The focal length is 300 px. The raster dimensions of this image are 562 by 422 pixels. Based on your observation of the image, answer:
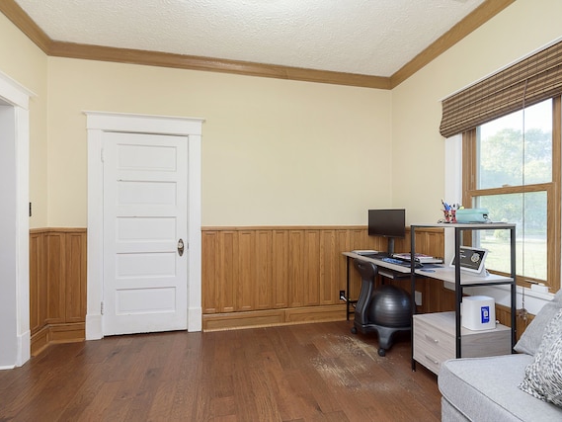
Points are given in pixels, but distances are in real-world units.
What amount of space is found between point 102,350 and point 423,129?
12.4 feet

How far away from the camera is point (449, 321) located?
7.27ft

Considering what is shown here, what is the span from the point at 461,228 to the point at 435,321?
2.41 ft

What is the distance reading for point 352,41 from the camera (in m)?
2.80

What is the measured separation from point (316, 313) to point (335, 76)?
108 inches

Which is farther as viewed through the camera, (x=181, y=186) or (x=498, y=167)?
(x=181, y=186)

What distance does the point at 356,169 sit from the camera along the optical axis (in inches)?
140

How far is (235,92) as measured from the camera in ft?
10.6

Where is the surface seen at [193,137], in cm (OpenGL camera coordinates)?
(-93, 77, -310)

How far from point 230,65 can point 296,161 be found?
1.25 metres

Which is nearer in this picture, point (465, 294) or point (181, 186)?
point (465, 294)

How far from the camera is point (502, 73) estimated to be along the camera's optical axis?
2231 mm

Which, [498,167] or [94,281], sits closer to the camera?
[498,167]

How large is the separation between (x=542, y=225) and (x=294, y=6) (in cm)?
240

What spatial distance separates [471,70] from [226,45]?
2.19m

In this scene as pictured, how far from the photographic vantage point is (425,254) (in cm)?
307

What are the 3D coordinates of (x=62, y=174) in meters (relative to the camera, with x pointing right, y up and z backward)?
(-2.13, 0.36, -2.84)

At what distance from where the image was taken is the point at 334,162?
3.50 m

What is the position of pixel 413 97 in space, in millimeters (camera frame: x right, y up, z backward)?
(1438, 1237, -3264)

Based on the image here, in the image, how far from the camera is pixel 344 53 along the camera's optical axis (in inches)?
120

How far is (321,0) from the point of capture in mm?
2265
